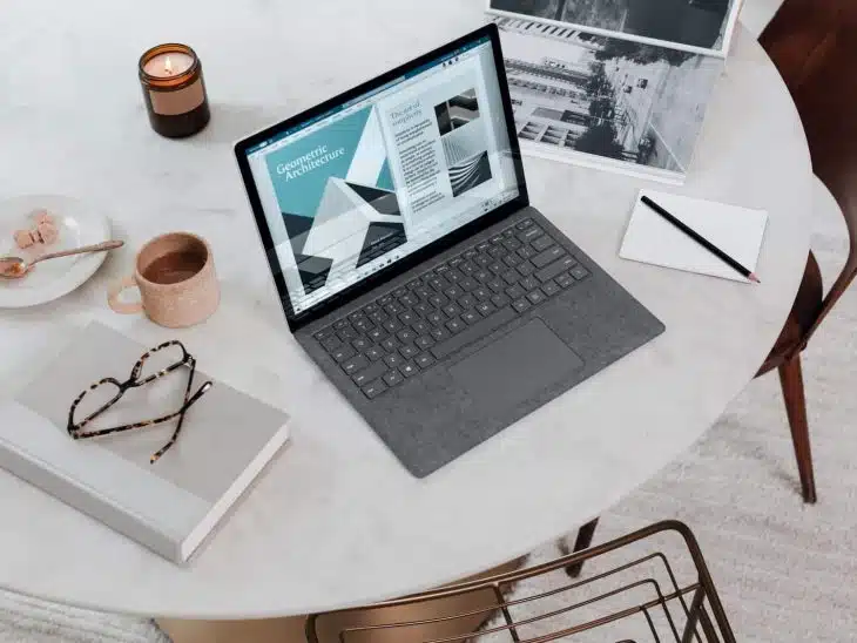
The depth of the laptop keyboard at (450, 308) is 5.0 ft.
Of the surface at (42, 446) and the white notepad at (704, 223), nearest the camera position is the surface at (42, 446).
The z-distance from the camera to the eyeglasses at (136, 381) is 4.6 ft.
Looking at the surface at (641, 349) and the surface at (66, 60), what sits nearer the lens is the surface at (641, 349).
